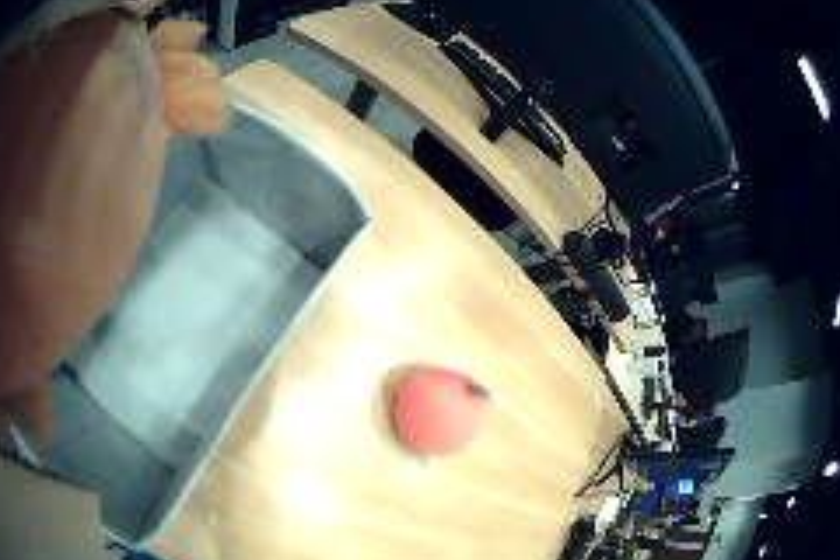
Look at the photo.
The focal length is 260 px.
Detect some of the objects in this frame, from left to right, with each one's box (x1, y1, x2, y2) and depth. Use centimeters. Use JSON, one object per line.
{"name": "gray plastic bin", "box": [38, 105, 371, 542], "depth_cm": 31.7}
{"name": "pink round fruit", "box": [392, 368, 490, 455], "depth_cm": 29.1}
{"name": "black keyboard", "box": [441, 38, 567, 164], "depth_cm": 50.4}

